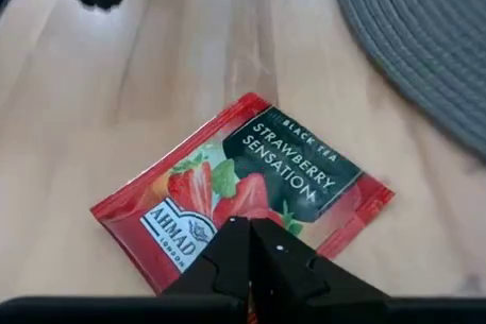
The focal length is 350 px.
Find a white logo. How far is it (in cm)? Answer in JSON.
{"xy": [183, 232], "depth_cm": 10.7}
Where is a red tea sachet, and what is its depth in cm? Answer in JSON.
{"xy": [251, 169], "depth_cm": 11.2}
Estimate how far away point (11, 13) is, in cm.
18.5
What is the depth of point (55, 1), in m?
0.18
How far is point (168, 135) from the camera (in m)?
0.12
